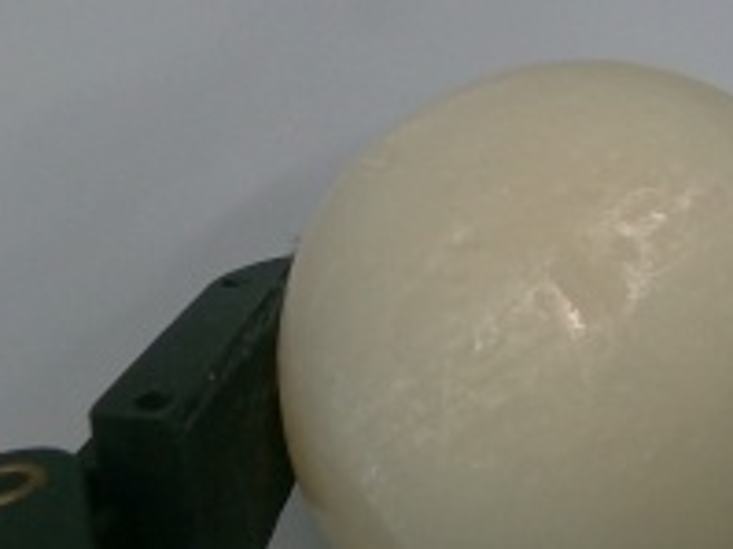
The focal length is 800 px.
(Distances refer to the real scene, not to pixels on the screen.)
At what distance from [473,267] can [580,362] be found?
0.01m

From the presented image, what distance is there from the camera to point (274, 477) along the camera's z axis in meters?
0.09

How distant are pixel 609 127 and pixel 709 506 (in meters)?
0.04

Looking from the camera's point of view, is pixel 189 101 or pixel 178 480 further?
pixel 189 101

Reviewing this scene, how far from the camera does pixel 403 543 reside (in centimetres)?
7.0

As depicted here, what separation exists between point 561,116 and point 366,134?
6.6 centimetres

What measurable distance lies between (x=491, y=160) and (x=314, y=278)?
2.1cm

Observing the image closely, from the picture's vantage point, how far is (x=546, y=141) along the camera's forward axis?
77mm

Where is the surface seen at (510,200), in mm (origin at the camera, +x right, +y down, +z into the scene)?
(14, -7, 74)

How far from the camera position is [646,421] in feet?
0.21

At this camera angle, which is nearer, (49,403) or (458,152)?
(458,152)

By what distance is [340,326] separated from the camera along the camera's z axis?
0.08 m

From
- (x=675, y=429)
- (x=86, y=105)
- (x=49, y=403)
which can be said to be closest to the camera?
(x=675, y=429)

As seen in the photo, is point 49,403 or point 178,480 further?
point 49,403

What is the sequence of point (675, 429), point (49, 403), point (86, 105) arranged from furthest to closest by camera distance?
1. point (86, 105)
2. point (49, 403)
3. point (675, 429)

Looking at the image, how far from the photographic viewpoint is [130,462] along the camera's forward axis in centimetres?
7.1

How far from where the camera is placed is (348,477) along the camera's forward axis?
74mm

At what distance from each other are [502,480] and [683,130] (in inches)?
1.49

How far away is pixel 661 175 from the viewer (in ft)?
0.24

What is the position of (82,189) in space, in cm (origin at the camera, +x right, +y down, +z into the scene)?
(-4.6, -1.4, 14.1)

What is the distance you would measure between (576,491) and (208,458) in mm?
32

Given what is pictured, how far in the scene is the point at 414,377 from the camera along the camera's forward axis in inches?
2.83

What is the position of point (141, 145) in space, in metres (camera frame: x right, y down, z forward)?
(-0.037, -0.022, 0.144)
